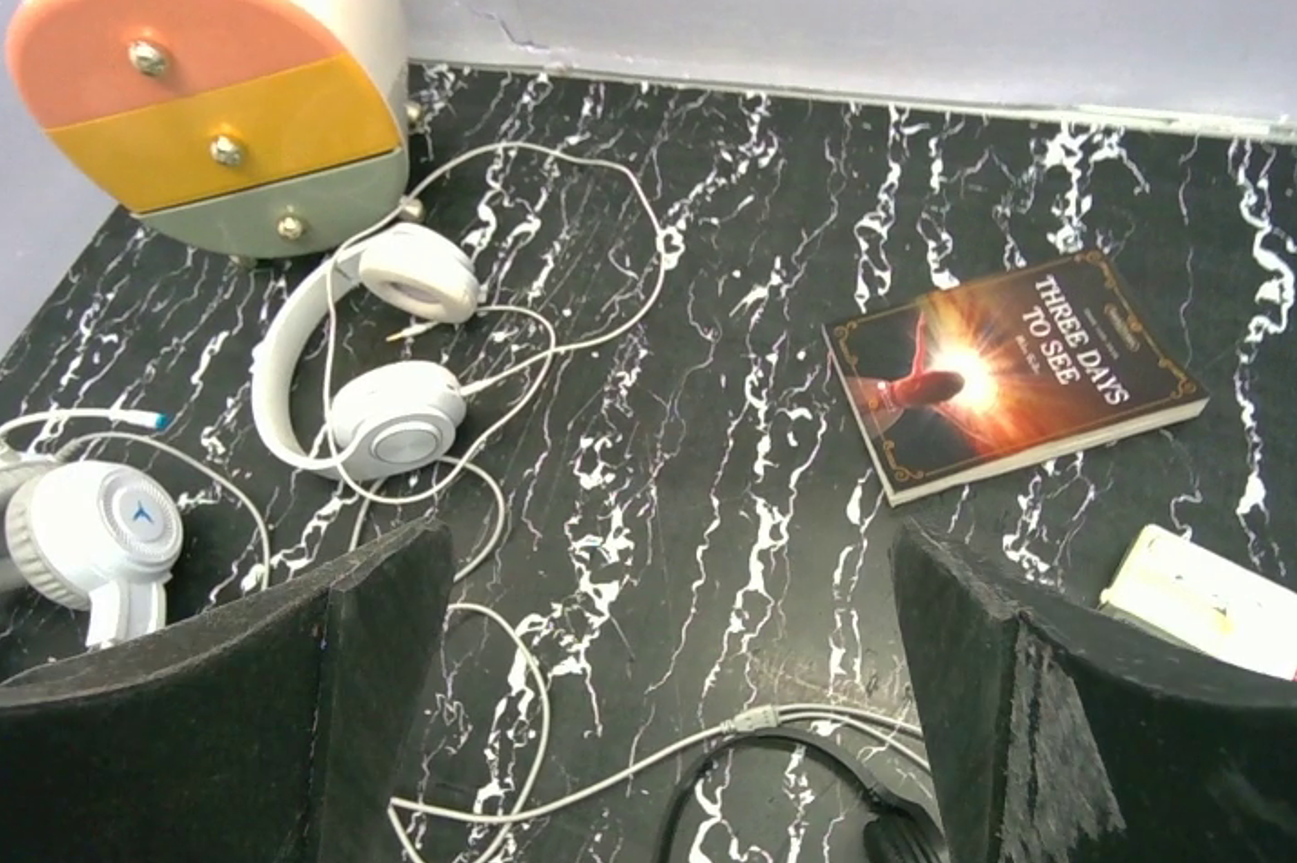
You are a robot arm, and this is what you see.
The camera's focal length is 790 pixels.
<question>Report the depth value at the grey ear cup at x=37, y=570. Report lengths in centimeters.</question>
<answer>48.8 centimeters</answer>
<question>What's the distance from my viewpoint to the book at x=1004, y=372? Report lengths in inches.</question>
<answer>20.9 inches</answer>
